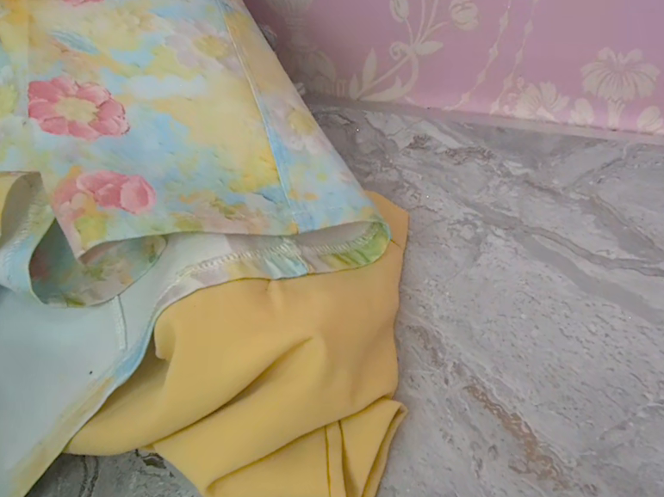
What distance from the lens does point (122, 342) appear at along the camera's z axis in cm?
31.8

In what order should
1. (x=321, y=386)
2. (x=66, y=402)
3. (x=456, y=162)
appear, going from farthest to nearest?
(x=456, y=162) → (x=66, y=402) → (x=321, y=386)

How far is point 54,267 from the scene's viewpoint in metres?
0.34

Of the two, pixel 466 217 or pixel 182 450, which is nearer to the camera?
pixel 182 450

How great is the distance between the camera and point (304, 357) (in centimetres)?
26.5

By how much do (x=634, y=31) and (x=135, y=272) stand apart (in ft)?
1.16

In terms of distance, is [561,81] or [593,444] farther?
[561,81]

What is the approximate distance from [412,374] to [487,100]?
0.860 feet

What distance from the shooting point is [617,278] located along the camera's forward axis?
0.33m

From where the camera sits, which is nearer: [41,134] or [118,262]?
[41,134]

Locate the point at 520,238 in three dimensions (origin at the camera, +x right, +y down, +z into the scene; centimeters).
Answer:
(12.3, -0.5, 37.1)

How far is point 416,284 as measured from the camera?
0.37m

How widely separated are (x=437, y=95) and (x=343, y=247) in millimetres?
227

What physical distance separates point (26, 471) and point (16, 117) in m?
0.20

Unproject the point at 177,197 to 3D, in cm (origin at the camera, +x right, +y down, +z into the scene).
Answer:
(-7.9, -2.3, 31.2)

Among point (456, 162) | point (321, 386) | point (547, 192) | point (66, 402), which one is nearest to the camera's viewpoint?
point (321, 386)

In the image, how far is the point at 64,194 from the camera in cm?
29.9

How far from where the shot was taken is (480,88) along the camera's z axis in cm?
48.9

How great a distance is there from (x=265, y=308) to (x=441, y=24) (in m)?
0.29

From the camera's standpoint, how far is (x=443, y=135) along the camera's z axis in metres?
0.47

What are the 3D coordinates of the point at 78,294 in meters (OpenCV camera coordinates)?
(-0.142, 0.026, 0.336)

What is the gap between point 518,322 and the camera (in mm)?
327

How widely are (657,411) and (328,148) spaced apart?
0.23 metres
